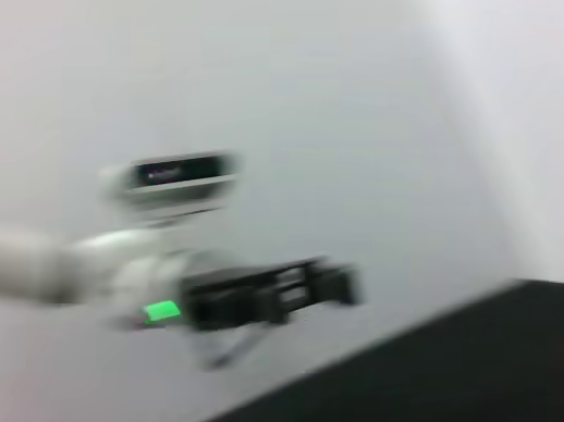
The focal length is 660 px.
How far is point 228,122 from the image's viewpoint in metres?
0.81

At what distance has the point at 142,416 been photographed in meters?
0.80

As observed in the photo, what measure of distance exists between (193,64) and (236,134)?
3.87 inches

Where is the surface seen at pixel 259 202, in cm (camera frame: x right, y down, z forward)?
(-2.8, -1.0, 83.1)

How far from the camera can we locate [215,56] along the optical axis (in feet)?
2.65

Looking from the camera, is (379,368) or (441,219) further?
(441,219)

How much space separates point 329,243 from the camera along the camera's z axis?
0.86 m

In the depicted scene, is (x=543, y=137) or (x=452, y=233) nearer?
(x=543, y=137)

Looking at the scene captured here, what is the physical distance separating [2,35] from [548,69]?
23.46 inches

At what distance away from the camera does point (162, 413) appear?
804 mm

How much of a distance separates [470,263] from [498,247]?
0.147 ft

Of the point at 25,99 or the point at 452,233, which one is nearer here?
the point at 25,99

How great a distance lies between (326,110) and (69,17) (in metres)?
0.33

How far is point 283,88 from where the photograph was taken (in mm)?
835

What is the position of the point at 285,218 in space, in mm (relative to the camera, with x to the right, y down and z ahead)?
(5, 9, 842)

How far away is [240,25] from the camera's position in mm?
815

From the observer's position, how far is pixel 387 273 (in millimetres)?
888

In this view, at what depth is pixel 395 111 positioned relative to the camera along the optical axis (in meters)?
0.88

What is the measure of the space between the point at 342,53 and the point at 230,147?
0.19 meters

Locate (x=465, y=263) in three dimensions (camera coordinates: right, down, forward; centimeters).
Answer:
(25.6, 7.4, 92.4)

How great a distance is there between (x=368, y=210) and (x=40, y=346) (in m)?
0.44
